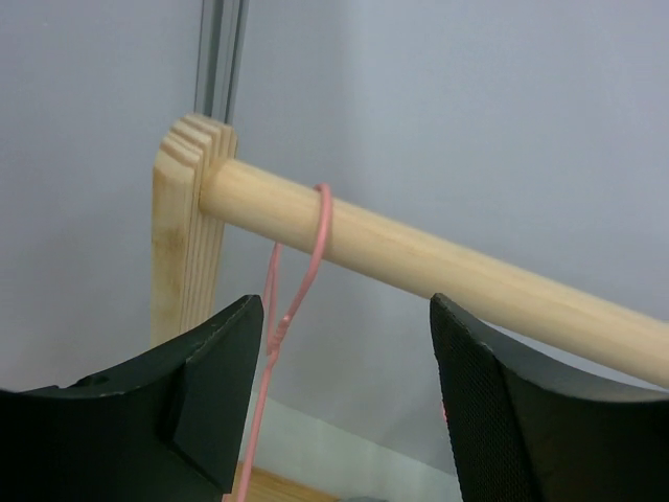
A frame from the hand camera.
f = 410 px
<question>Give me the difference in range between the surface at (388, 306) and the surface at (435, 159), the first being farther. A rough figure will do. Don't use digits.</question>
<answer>twelve centimetres</answer>
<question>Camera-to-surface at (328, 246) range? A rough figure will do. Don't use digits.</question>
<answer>eighteen centimetres</answer>
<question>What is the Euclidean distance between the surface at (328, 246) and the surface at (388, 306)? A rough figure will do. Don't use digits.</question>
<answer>thirty-eight centimetres</answer>
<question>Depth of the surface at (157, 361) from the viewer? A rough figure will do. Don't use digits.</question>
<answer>nine centimetres</answer>
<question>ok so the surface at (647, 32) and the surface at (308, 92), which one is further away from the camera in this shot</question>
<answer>the surface at (308, 92)</answer>
